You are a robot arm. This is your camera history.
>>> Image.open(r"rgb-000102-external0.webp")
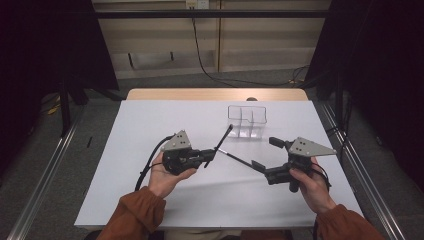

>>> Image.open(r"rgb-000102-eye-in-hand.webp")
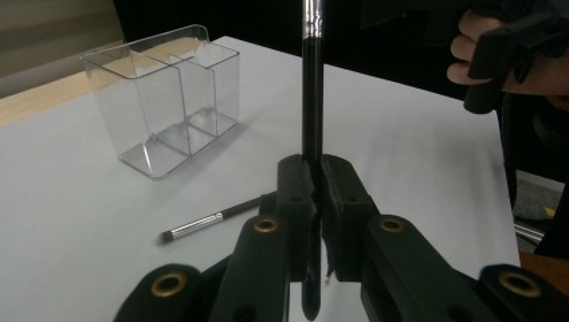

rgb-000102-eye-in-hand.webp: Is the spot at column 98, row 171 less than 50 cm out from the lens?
Yes.
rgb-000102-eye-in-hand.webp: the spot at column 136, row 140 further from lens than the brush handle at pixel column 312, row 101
Yes.
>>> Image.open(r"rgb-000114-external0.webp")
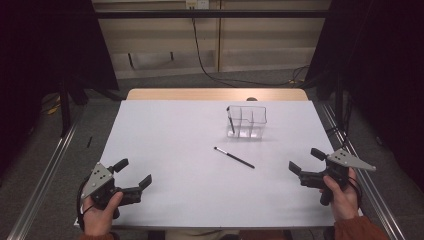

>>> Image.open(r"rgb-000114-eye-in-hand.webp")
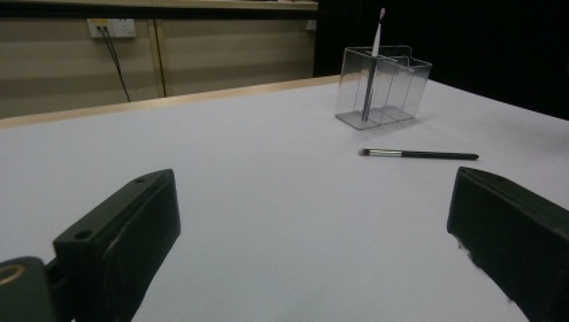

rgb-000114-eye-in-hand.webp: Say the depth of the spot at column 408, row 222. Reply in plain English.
Its depth is about 25.6 cm.
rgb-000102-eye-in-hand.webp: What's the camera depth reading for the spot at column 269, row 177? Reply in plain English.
About 28.5 cm from the camera.
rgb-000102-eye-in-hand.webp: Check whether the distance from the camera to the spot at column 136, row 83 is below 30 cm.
Yes.
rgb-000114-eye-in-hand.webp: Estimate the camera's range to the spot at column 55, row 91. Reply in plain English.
121.9 cm or so.
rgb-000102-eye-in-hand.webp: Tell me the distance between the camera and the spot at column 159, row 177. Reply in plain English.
Close to 26.7 cm.
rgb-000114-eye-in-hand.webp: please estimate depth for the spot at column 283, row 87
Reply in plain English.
Looks like 62.4 cm.
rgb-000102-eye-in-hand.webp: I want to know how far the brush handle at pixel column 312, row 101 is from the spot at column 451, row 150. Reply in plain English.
About 32.8 cm, straight-line.
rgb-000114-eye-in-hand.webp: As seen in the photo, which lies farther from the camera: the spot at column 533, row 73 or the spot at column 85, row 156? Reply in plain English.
That's the spot at column 533, row 73.
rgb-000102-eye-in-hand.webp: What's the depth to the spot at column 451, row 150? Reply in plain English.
Close to 35.2 cm.
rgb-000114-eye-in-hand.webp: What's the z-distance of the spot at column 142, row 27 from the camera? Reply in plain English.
130.6 cm, roughly.
